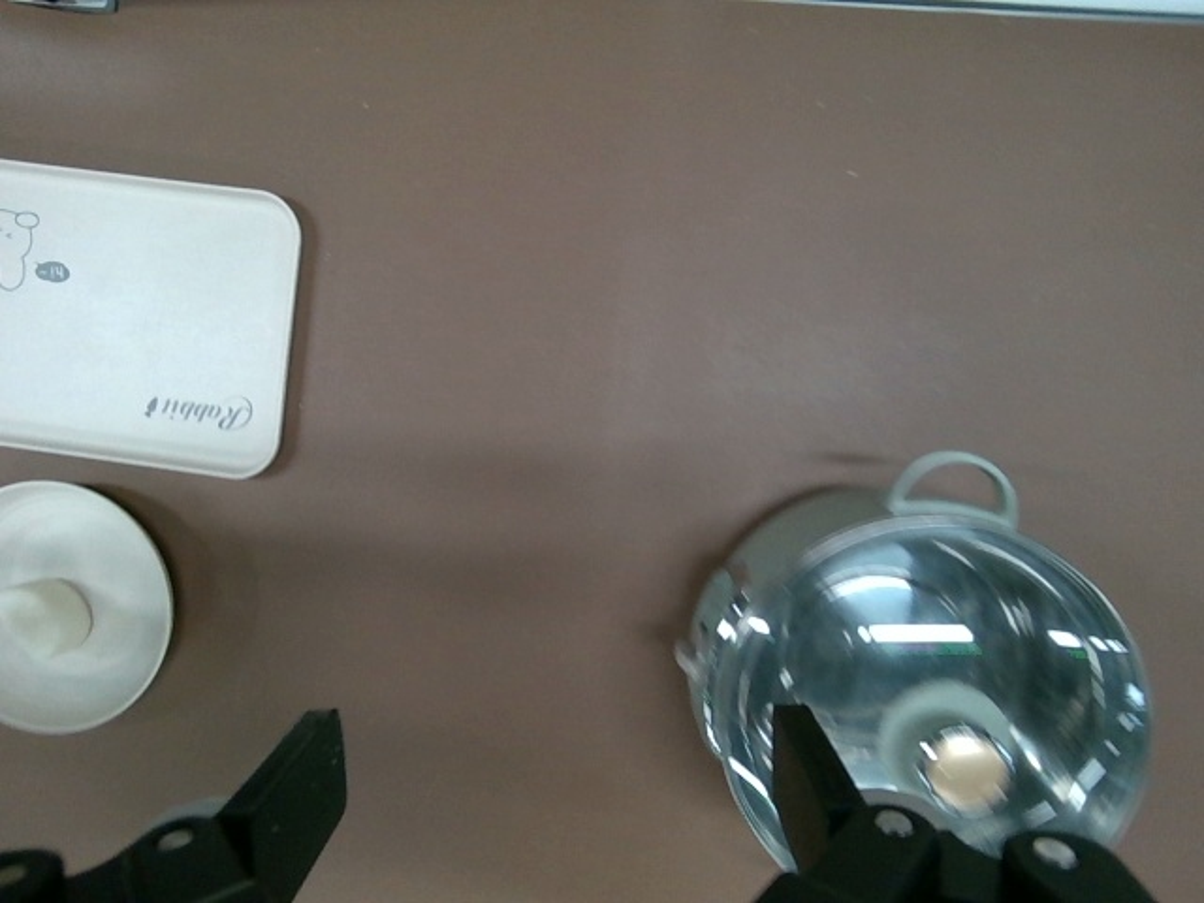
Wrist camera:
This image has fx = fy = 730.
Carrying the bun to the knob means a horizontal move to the right in the frame.
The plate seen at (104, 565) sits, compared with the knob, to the left in the photo.
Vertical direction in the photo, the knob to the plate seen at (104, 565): up.
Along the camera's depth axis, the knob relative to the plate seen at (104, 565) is closer.
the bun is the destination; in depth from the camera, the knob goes farther
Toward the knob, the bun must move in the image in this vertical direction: down.
